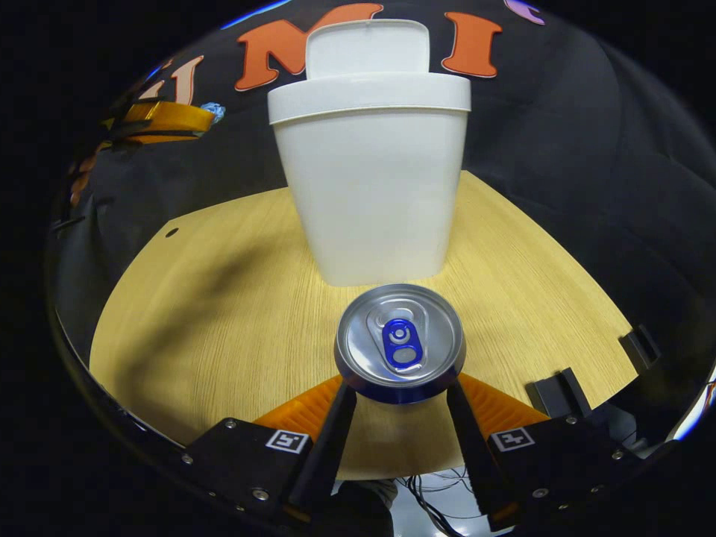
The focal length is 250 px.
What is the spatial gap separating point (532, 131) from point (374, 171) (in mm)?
556

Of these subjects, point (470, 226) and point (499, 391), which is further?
point (470, 226)

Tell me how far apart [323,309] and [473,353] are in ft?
0.478

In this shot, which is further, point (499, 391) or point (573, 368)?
point (573, 368)

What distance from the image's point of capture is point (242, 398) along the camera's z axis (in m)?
0.157

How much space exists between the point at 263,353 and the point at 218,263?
0.194 m

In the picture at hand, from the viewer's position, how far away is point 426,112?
12.9cm

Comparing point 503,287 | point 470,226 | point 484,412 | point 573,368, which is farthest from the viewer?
point 470,226

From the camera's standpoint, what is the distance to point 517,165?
49.6 cm

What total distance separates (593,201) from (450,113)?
62.8cm

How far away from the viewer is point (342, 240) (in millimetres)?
215

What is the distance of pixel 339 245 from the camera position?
21.8 cm

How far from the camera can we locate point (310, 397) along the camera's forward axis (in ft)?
0.355

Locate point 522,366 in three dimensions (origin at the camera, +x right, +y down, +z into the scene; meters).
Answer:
(0.134, 0.094, 0.149)

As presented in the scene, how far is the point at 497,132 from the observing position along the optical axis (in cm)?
46.8

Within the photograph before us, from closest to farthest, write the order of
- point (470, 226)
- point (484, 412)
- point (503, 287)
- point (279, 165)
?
point (484, 412) < point (503, 287) < point (470, 226) < point (279, 165)

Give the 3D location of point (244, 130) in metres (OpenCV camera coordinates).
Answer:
(-0.265, -0.336, 0.397)

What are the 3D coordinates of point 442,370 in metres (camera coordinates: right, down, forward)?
(0.033, 0.046, 0.084)

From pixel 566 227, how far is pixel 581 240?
2.72 inches

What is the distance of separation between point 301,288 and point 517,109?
65.1cm

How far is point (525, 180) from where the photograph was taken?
0.506 metres

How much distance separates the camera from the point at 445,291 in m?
0.230

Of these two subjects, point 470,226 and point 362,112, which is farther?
point 470,226
